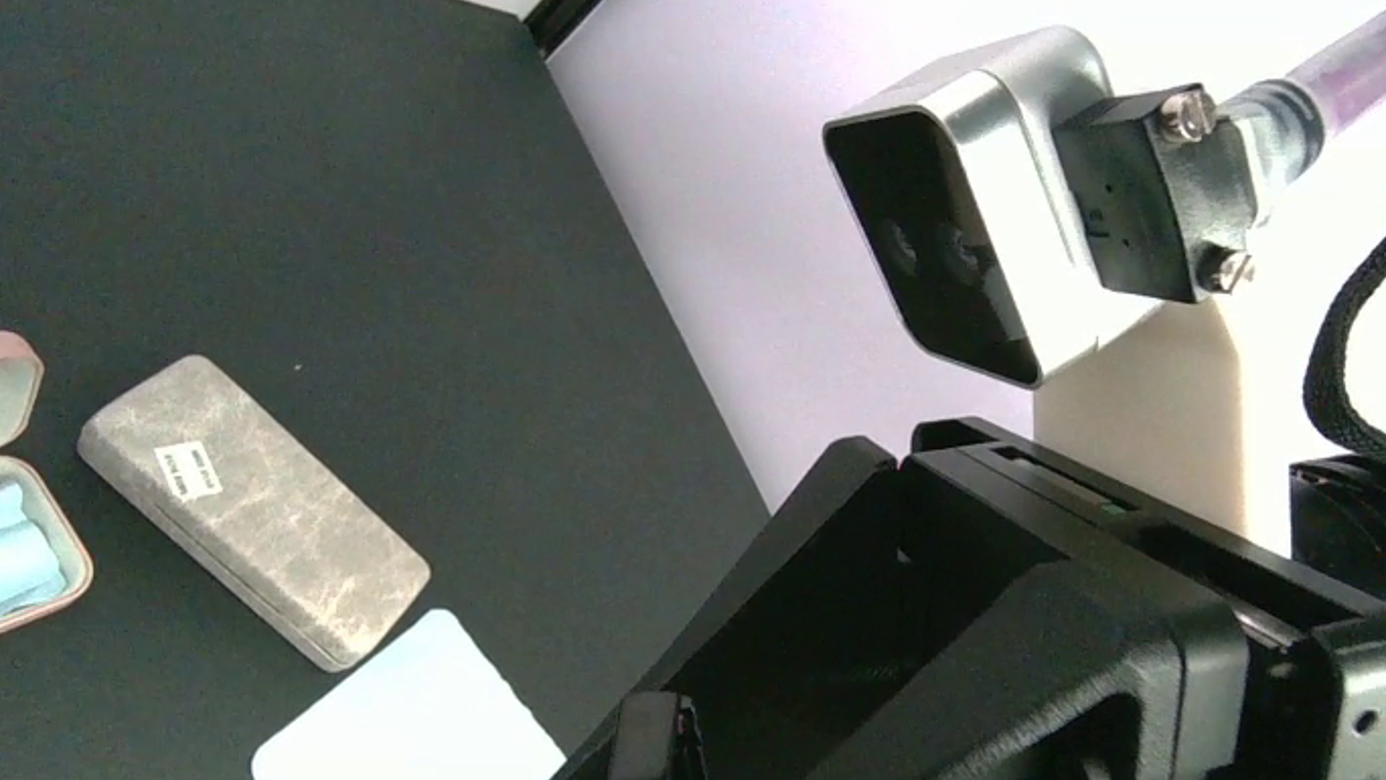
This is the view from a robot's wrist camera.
- Can you tell how far the grey case seen at (185, 444) is from the camera?
- 0.401 m
- I'm about to grab the grey case seen at (185, 444). How wide is it?
- 0.071 m
- How far does the grey case seen at (185, 444) extend at its longest?
- 0.159 m
